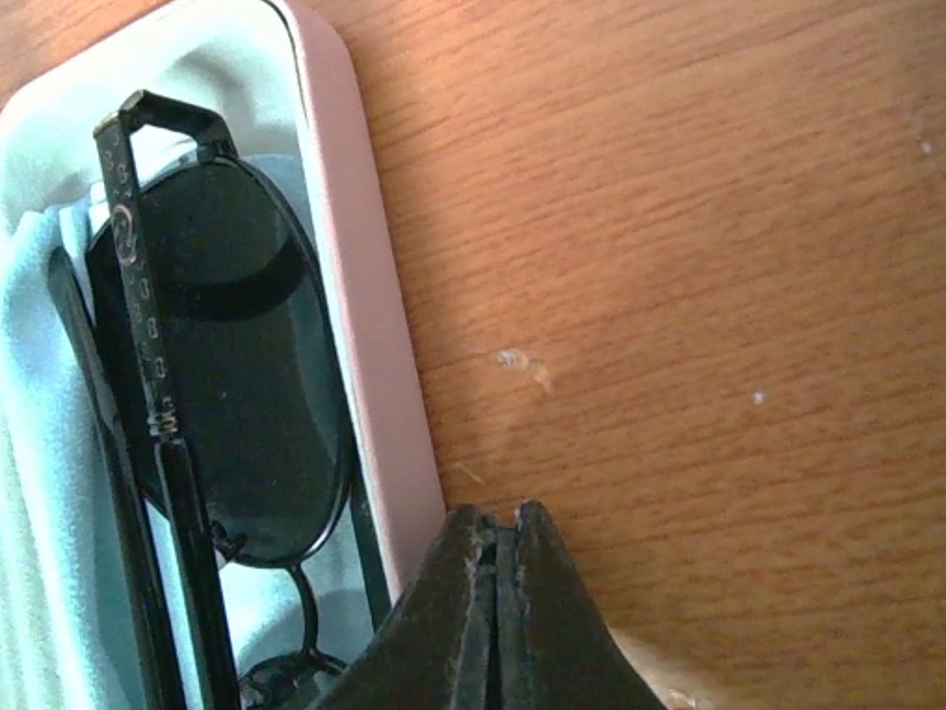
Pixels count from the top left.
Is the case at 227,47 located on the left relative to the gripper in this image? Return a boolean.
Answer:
True
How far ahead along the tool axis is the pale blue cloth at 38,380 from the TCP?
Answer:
17 millimeters
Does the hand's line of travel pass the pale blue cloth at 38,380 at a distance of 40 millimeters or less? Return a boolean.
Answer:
False
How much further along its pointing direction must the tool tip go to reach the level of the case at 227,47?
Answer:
44 millimeters
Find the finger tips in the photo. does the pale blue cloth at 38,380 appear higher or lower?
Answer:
Higher
